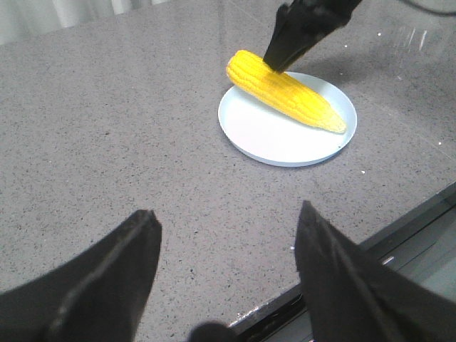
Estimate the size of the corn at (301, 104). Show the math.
Physical span: about 17.9 cm
Edge pixels: (230, 60), (344, 131)
Span in the image = sqrt((344 - 230)^2 + (131 - 60)^2) = 134 px
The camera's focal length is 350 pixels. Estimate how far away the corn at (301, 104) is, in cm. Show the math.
Depth = focal length * physical span / span in the image = 350 * 17.9 / 134 = 46.8 cm
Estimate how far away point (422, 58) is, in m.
0.57
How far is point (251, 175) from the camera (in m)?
0.42
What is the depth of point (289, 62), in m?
0.42
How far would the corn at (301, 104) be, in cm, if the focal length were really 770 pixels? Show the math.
Depth = focal length * physical span / span in the image = 770 * 17.9 / 134 = 102.9 cm
